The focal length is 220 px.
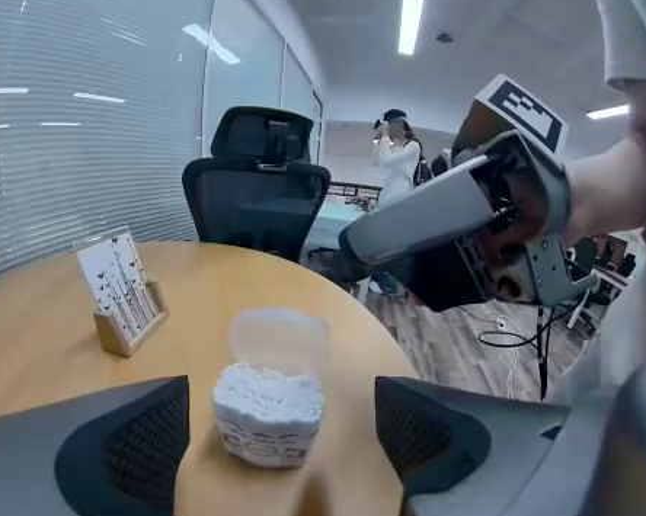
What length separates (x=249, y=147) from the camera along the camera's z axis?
603 mm

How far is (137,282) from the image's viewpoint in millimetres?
226

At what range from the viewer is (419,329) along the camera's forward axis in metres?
1.625

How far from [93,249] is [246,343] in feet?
0.688

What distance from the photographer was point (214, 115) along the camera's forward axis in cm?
105.8

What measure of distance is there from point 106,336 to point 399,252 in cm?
30.2

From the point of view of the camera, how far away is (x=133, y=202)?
0.690 metres

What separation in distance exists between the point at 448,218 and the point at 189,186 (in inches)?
26.61

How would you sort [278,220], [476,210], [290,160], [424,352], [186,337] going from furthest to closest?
[424,352] > [278,220] > [290,160] > [186,337] > [476,210]

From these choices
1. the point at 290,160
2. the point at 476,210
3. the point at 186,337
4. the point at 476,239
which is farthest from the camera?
the point at 290,160

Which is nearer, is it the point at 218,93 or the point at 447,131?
the point at 218,93

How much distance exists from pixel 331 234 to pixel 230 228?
739mm

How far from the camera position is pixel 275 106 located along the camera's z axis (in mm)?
1781

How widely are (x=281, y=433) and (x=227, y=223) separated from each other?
0.690m

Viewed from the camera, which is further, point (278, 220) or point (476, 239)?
point (278, 220)

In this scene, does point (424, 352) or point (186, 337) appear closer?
point (186, 337)

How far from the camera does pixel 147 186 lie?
2.454ft

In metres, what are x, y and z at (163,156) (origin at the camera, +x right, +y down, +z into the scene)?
(-0.709, -0.485, 0.797)

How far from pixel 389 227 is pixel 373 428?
0.606ft

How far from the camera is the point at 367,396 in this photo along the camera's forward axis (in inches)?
8.20

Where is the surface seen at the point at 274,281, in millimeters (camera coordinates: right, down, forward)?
(-99, 48, 436)

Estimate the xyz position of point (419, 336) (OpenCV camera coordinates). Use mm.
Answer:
(727, 569, 1537)

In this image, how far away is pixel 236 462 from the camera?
0.120 m
